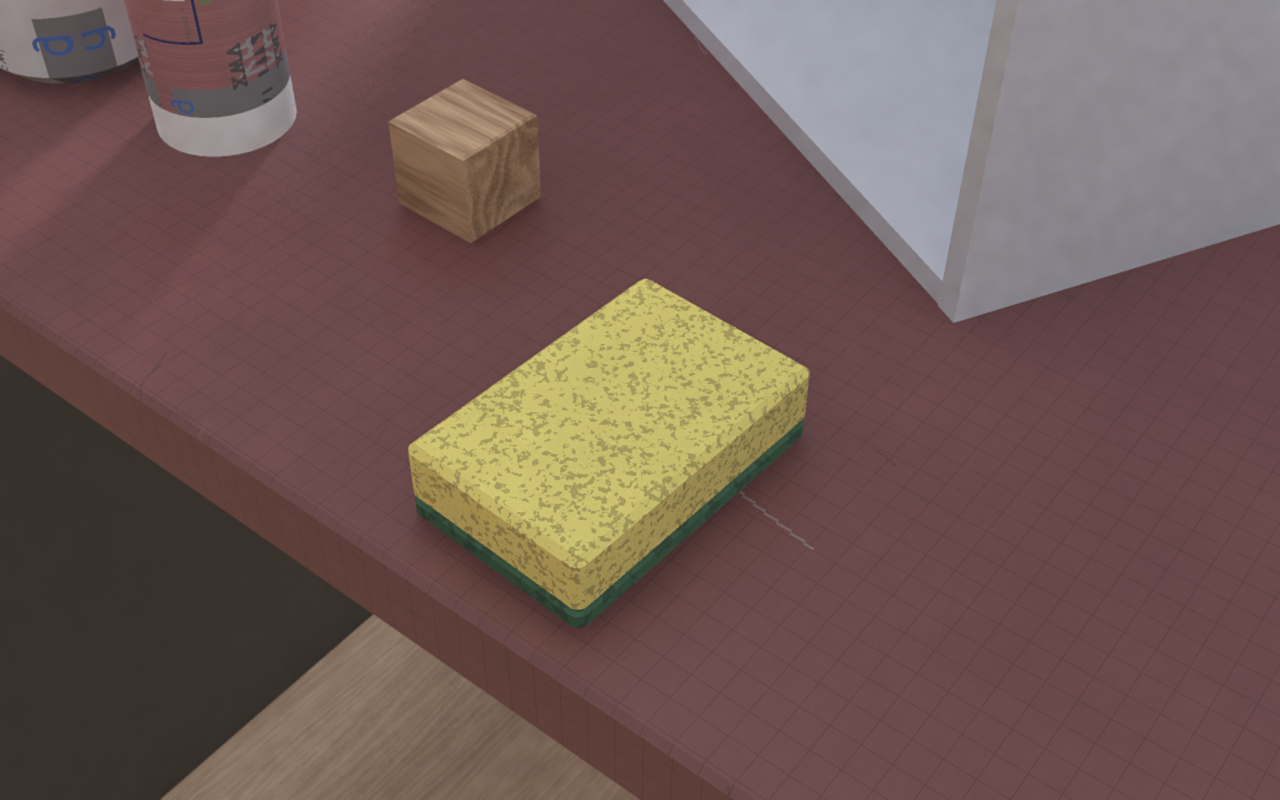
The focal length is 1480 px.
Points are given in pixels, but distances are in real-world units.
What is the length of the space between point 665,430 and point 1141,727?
0.129 m

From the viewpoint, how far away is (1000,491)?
38.4 centimetres

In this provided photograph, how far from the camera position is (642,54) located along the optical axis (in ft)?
1.769

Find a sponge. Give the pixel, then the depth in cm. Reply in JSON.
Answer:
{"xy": [608, 448], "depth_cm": 35.9}

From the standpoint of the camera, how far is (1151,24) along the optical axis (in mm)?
385

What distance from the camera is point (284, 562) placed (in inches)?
53.84

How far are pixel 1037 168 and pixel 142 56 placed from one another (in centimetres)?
28.0

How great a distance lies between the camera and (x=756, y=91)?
0.514m

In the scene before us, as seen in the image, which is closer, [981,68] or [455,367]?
[455,367]

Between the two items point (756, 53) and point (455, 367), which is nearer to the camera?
point (455, 367)

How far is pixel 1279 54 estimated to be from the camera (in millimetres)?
414

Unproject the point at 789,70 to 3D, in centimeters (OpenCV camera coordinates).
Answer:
(5.2, -11.5, 51.6)

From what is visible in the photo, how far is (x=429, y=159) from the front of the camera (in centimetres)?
44.7

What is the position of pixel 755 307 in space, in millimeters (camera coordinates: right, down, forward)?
(34, -27, 437)

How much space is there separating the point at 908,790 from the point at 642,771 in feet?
0.200

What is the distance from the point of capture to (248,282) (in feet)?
1.454

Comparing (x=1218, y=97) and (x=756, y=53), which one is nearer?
(x=1218, y=97)

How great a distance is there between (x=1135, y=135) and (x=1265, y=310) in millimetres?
71
